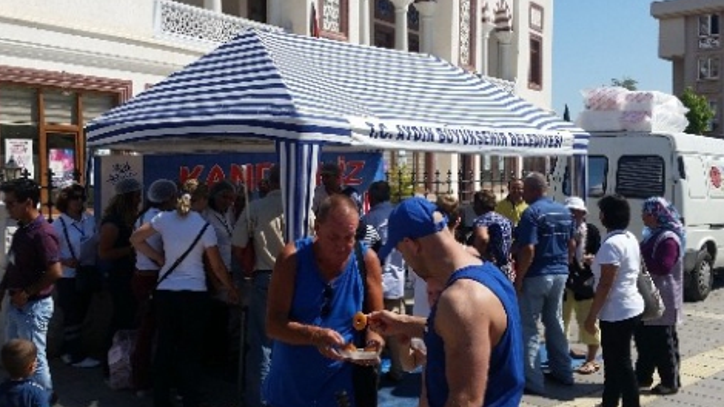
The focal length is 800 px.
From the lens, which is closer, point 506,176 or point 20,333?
point 20,333

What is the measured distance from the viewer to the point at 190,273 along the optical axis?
586 centimetres

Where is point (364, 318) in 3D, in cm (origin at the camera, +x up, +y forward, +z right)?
(-48, 335, 1)

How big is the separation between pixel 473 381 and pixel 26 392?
2.21 metres

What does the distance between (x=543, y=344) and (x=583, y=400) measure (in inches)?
55.4

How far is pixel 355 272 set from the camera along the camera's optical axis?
12.1ft

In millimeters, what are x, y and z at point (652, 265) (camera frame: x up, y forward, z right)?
(-490, 6352, 2287)

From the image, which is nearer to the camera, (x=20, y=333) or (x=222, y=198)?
(x=20, y=333)

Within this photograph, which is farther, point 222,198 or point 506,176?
point 506,176

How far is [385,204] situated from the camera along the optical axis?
7.61m

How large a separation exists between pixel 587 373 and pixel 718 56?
5515 centimetres

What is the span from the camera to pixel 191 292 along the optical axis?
5.88m

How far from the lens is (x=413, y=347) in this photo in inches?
132

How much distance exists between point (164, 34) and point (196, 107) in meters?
7.10

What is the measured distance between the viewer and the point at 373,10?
22158mm

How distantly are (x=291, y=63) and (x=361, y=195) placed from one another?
8.07 feet

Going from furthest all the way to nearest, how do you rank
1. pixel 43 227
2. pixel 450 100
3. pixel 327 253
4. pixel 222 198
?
pixel 450 100 → pixel 222 198 → pixel 43 227 → pixel 327 253

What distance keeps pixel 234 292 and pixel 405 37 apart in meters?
15.2

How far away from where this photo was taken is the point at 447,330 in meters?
2.44

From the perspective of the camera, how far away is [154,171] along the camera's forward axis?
28.2 ft

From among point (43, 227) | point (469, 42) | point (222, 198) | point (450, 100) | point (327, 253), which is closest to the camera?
point (327, 253)

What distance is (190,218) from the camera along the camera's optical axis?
19.4 ft

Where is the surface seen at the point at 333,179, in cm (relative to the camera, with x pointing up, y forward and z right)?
(21, 712, -26)
